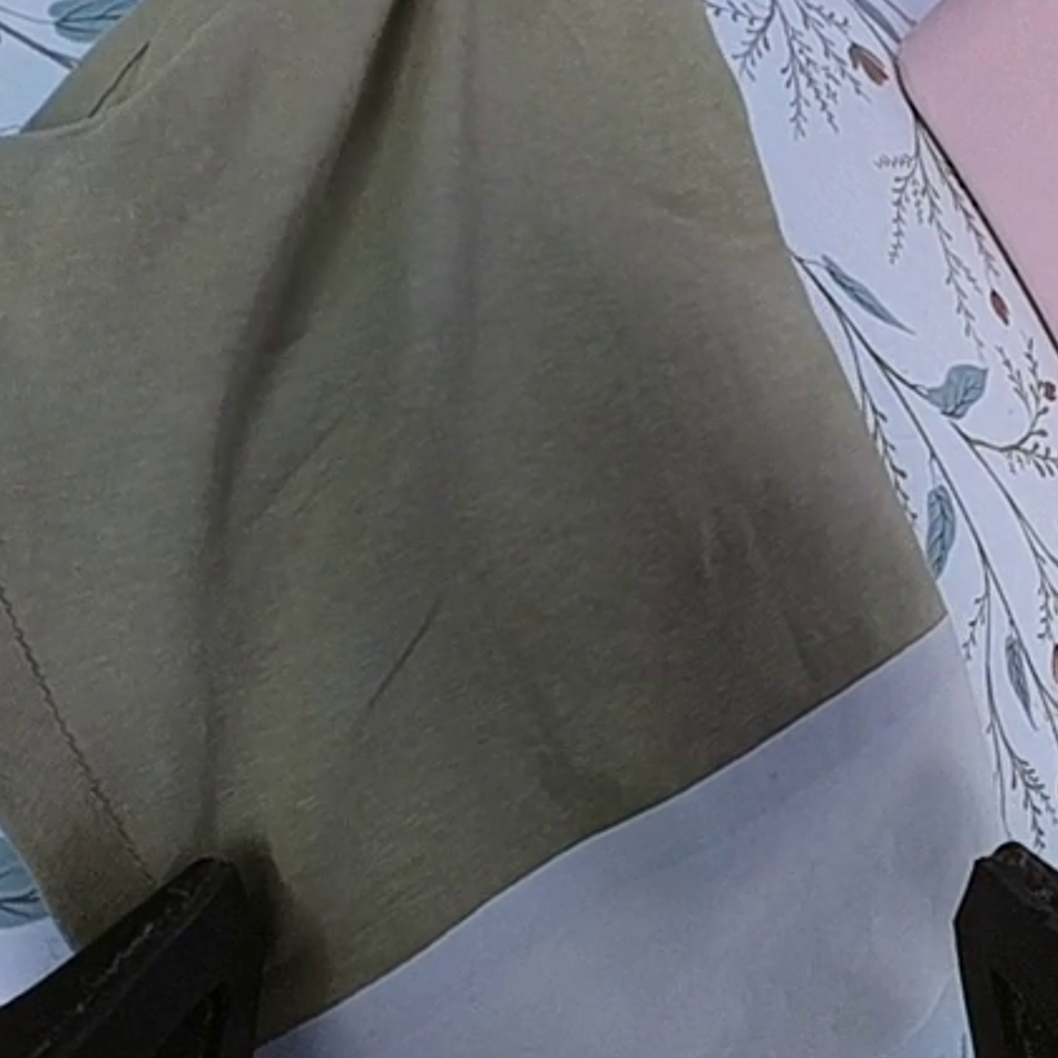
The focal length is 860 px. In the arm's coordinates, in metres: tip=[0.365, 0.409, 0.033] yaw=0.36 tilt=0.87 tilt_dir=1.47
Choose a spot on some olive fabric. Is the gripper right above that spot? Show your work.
Olive fabric: at (373, 486)
Spot straight below the gripper: (531, 884)
Error right in the image ≈ -0.025 m
Error up in the image ≈ 0.058 m
Image right, in the arm's axes = (cos(yaw), sin(yaw)) = (cos(0.36), sin(0.36)) = (0.936, 0.352)
Image up, in the arm's axes = (-sin(yaw), cos(yaw)) = (-0.352, 0.936)
Move = error right × image right + error up × image up = -0.025 × (0.936, 0.352) + 0.058 × (-0.352, 0.936) = (-0.044, 0.045) m
Goal = tip + move = (0.365, 0.409) + (-0.044, 0.045) = (0.321, 0.454) m
Distance to move = √((-0.044)² + 0.045²) = 0.063 m
Lined up (within 0.02 m)? 0.063 ≥ 0.02, so no
